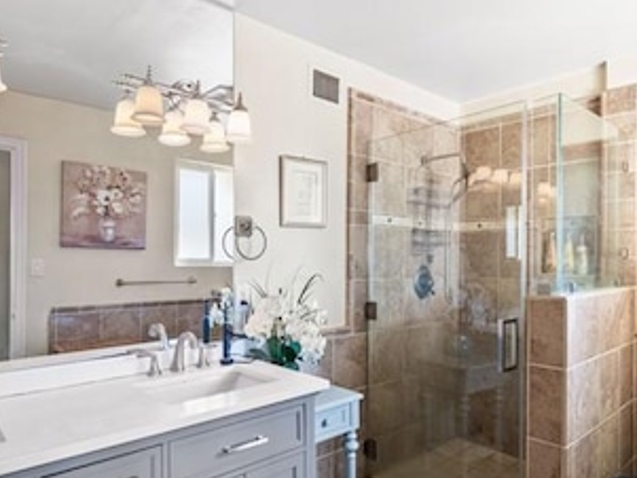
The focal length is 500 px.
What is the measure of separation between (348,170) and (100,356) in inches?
59.9

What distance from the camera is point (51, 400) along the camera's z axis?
1555 millimetres

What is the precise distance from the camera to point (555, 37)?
244 centimetres

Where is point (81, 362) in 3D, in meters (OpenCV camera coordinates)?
(-0.87, 0.46, 1.75)

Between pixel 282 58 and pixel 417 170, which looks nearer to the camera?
pixel 282 58

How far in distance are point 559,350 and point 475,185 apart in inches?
44.5

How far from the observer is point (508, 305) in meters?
2.34

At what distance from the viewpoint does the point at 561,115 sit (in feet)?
7.46

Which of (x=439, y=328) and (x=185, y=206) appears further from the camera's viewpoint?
(x=439, y=328)

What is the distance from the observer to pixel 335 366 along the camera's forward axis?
251 cm

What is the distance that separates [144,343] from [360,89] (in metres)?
1.73

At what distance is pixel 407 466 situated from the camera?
271 cm

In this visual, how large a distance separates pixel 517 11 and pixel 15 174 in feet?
6.87

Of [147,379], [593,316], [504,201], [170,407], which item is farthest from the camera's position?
[504,201]

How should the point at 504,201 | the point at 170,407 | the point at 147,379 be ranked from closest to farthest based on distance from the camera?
the point at 170,407 < the point at 147,379 < the point at 504,201

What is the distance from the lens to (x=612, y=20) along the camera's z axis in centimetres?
228

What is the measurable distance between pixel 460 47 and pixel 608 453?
6.74 feet

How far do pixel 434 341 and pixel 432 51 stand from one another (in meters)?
1.56

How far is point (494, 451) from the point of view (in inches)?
96.4

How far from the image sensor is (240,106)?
211cm

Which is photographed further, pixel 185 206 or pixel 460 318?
pixel 460 318

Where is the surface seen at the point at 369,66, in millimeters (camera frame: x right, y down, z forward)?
(271, -935, 2781)

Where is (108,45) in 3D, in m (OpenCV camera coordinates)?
(-0.80, -0.73, 1.89)
